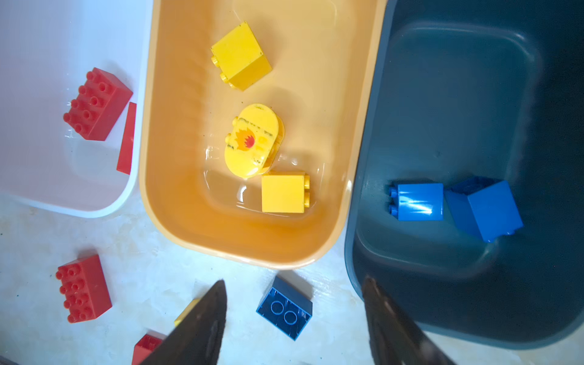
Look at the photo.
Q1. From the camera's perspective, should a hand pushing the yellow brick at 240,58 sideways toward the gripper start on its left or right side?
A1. left

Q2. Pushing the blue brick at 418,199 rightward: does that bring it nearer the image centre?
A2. no

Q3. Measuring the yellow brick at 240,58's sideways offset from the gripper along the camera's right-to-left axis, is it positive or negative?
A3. positive

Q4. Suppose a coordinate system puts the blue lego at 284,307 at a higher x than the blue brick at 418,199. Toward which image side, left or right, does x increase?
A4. left

